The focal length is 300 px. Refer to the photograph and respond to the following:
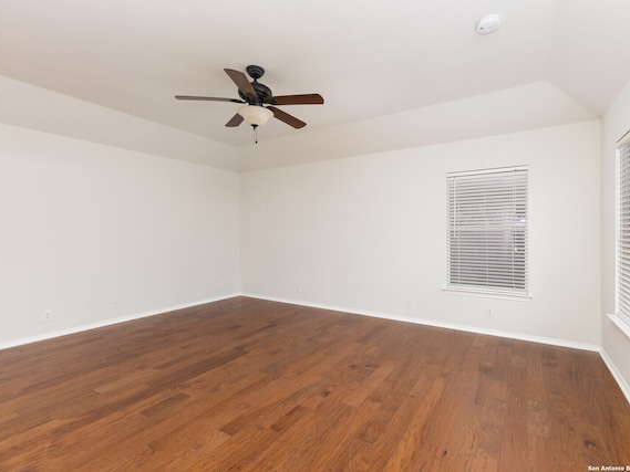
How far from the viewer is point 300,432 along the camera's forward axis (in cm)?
206

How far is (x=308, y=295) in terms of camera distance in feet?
18.6

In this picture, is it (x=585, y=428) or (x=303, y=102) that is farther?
(x=303, y=102)

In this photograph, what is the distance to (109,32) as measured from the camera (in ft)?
8.27

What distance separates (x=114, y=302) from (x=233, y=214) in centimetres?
270

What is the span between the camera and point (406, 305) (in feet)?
15.0

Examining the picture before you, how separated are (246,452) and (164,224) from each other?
4.43m

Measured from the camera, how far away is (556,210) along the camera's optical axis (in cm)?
347

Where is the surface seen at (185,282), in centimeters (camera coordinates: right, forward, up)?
(-239, 573, -87)

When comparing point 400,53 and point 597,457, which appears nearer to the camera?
point 597,457

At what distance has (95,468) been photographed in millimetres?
1809

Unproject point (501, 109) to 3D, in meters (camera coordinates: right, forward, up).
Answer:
(2.20, 3.43, 1.49)

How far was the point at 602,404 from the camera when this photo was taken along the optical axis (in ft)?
7.34

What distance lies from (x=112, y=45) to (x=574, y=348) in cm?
562

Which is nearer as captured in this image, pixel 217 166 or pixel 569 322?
pixel 569 322

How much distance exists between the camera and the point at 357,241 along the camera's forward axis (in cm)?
509

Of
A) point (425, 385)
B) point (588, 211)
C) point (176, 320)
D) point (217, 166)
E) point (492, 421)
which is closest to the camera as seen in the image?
point (492, 421)

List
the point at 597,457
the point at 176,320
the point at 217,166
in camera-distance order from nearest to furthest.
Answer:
the point at 597,457, the point at 176,320, the point at 217,166

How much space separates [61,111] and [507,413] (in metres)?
5.59

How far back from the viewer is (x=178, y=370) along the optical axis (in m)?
3.06

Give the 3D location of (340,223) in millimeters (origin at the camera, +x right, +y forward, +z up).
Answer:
(466, 5284, 215)

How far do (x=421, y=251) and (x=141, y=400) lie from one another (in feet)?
12.3

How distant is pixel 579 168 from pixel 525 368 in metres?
2.37
